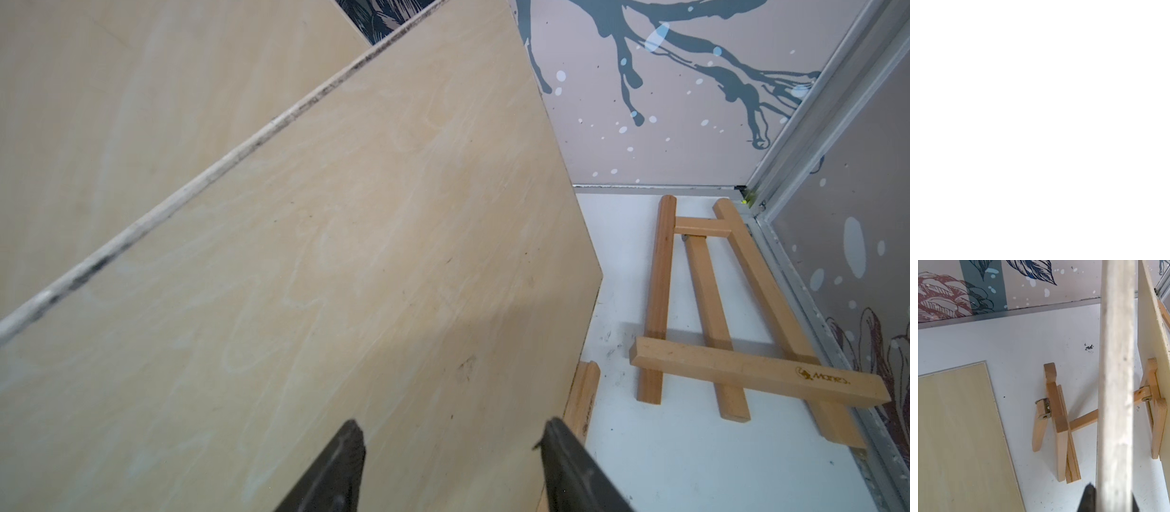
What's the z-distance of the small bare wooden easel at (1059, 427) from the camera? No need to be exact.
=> About 289 mm
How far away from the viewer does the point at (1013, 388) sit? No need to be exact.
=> About 569 mm
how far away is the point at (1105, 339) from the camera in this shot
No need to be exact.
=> About 65 mm
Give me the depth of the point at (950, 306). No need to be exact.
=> About 631 mm
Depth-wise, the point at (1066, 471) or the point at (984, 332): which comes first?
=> The point at (1066, 471)
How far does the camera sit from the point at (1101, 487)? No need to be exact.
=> About 65 mm
